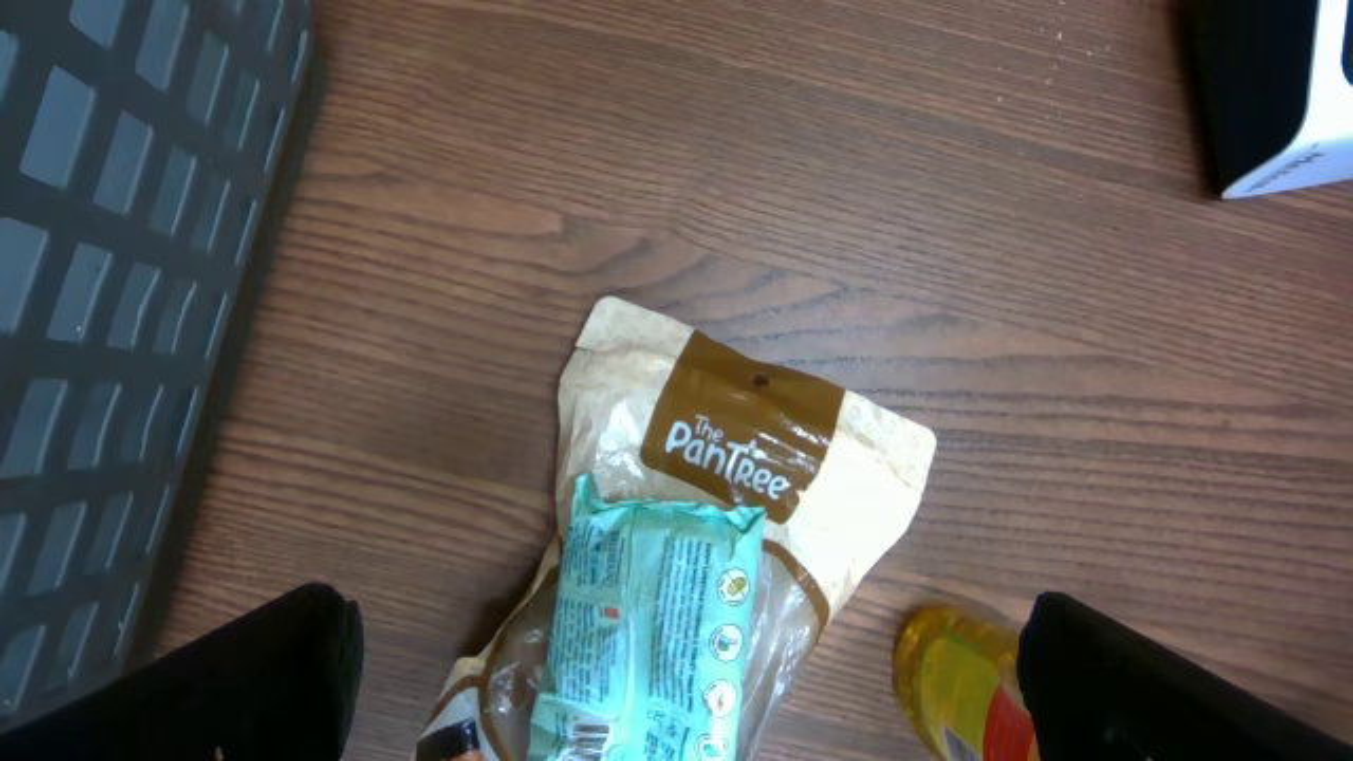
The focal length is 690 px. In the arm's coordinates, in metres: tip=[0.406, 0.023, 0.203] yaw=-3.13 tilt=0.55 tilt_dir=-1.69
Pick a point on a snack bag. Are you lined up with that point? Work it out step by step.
Snack bag: pixel (707, 425)
Going straight down, the gripper lands at: (643, 513)
Gap right in the picture ≈ 0.025 m
Gap up in the picture ≈ 0.033 m
Picture right, in the arm's axes = (cos(yaw), sin(yaw)) = (cos(-3.13), sin(-3.13)) = (-1.000, -0.012)
Picture up, in the arm's axes = (-sin(yaw), cos(yaw)) = (0.012, -1.000)
Move = gap right · picture right + gap up · picture up = 0.025 · (-1.000, -0.012) + 0.033 · (0.012, -1.000) = (-0.025, -0.033) m
Target = tip + move = (0.406, 0.023) + (-0.025, -0.033) = (0.381, -0.010) m
Length of the move = √((-0.025)² + (-0.033)²) = 0.041 m
Lined up (within 0.02 m)? 0.041 ≥ 0.02, so no
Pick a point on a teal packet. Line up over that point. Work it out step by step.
Teal packet: pixel (650, 641)
Going straight down, the gripper lands at: (643, 513)
Gap right in the picture ≈ 0.002 m
Gap up in the picture ≈ -0.044 m
Picture right, in the arm's axes = (cos(yaw), sin(yaw)) = (cos(-3.13), sin(-3.13)) = (-1.000, -0.012)
Picture up, in the arm's axes = (-sin(yaw), cos(yaw)) = (0.012, -1.000)
Move = gap right · picture right + gap up · picture up = 0.002 · (-1.000, -0.012) + (-0.044) · (0.012, -1.000) = (-0.003, 0.044) m
Target = tip + move = (0.406, 0.023) + (-0.003, 0.044) = (0.403, 0.067) m
Length of the move = √((-0.003)² + 0.044²) = 0.044 m
Lined up already (within 0.02 m)? 0.044 ≥ 0.02, so no
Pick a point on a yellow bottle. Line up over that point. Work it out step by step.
Yellow bottle: pixel (956, 679)
Going straight down, the gripper lands at: (643, 513)
Gap right in the picture ≈ 0.117 m
Gap up in the picture ≈ -0.062 m
Picture right, in the arm's axes = (cos(yaw), sin(yaw)) = (cos(-3.13), sin(-3.13)) = (-1.000, -0.012)
Picture up, in the arm's axes = (-sin(yaw), cos(yaw)) = (0.012, -1.000)
Move = gap right · picture right + gap up · picture up = 0.117 · (-1.000, -0.012) + (-0.062) · (0.012, -1.000) = (-0.118, 0.061) m
Target = tip + move = (0.406, 0.023) + (-0.118, 0.061) = (0.288, 0.084) m
Length of the move = √((-0.118)² + 0.061²) = 0.133 m
Lined up already (within 0.02 m)? 0.133 ≥ 0.02, so no
